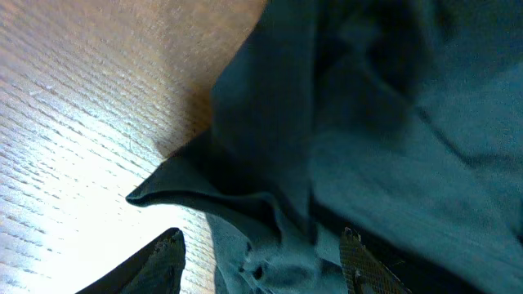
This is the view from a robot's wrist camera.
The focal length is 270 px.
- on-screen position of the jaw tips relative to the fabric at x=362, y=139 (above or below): below
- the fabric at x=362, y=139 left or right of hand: right
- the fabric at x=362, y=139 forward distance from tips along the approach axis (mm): 69
